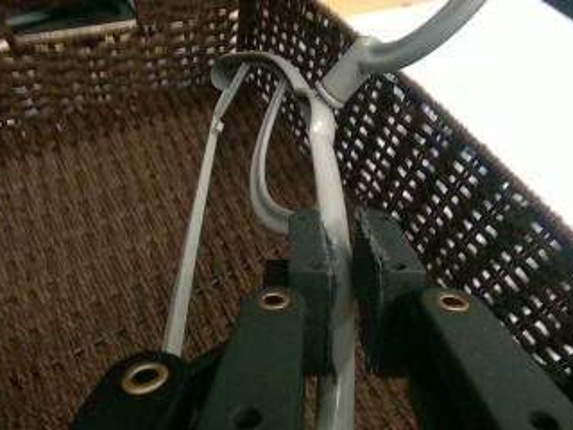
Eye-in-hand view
- the surface at (405, 366) distance from viewpoint: 0.08 meters.
- the surface at (171, 275) z distance from camera: 0.25 meters.
- direct distance the surface at (405, 366)–the surface at (9, 266): 0.25 meters.
- the surface at (188, 138) depth (from camera): 0.31 meters.
- depth reading for the surface at (9, 266): 0.24 meters.
- Euclidean distance the surface at (154, 174) to the surface at (113, 45): 0.10 meters.
